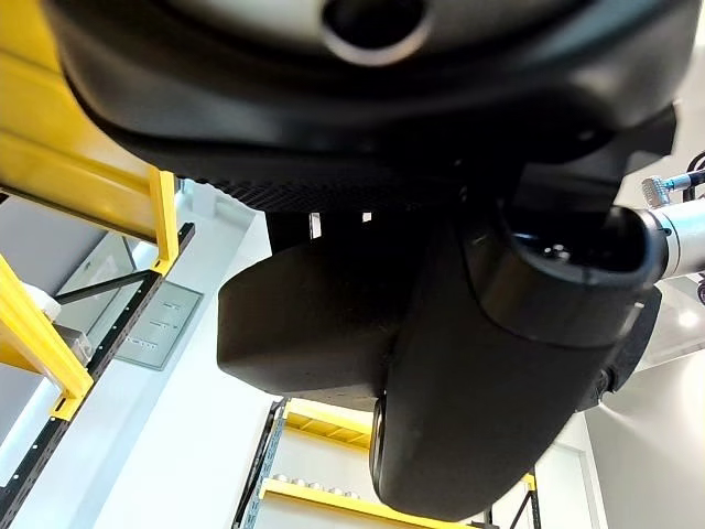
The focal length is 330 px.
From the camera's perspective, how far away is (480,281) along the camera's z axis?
0.061 meters

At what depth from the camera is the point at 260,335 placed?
0.311 ft

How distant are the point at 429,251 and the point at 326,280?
3.2 cm

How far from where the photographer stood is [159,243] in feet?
2.742

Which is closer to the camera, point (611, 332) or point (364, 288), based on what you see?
point (611, 332)

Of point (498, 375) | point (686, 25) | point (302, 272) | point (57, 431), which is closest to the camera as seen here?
point (686, 25)

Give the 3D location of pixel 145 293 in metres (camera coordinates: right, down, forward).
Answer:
(-0.536, 0.037, 0.808)

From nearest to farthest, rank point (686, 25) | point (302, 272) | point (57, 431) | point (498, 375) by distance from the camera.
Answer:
point (686, 25) < point (498, 375) < point (302, 272) < point (57, 431)

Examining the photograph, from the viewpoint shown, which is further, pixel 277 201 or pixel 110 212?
pixel 110 212

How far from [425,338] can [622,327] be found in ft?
0.119

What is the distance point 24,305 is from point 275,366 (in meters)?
0.586

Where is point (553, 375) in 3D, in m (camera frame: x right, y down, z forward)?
(0.037, 0.019, 0.067)

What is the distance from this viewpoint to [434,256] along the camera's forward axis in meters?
0.068

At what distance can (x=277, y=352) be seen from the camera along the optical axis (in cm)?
9.0

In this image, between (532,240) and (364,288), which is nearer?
(532,240)

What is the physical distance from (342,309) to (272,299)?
0.079 feet

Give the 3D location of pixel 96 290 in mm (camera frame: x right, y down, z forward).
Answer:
(-670, 29, 824)

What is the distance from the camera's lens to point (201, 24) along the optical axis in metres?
0.043

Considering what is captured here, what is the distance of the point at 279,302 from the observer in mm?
95

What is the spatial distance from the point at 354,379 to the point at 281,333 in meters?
0.023

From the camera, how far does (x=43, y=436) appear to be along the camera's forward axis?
620 millimetres

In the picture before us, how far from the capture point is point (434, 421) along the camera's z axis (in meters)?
0.080

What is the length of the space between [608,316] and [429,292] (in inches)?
1.24
